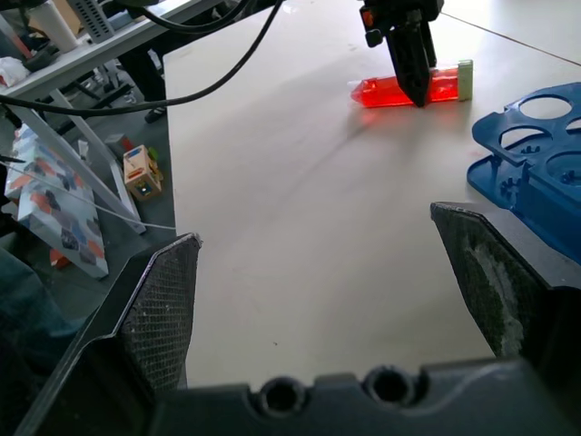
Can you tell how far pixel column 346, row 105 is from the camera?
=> 377 millimeters
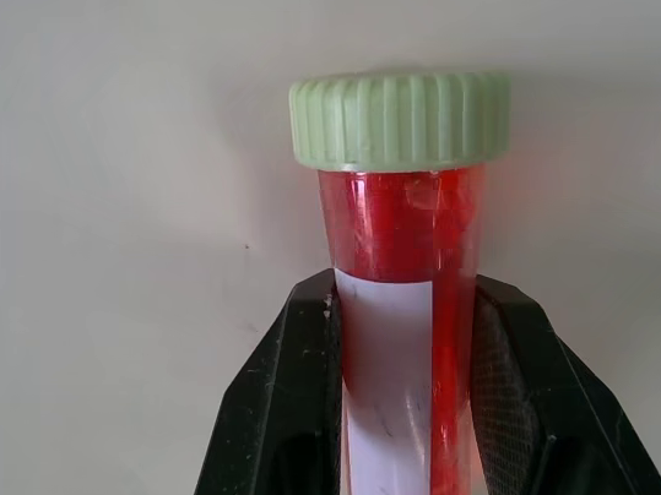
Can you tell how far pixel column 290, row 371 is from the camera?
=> 68 millimeters
